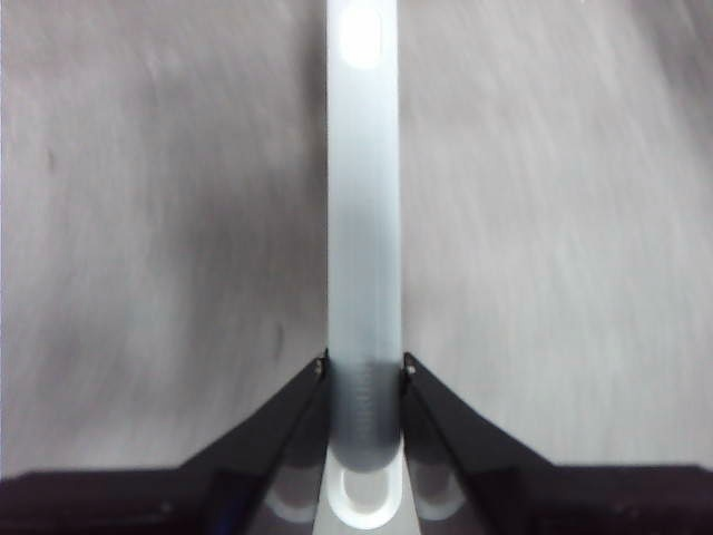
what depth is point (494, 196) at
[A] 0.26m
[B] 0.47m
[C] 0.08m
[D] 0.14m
[A] 0.26m
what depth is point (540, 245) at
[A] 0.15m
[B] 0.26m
[B] 0.26m
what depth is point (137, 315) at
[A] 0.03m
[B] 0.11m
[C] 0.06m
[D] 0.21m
[D] 0.21m
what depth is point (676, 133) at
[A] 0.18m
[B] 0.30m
[B] 0.30m
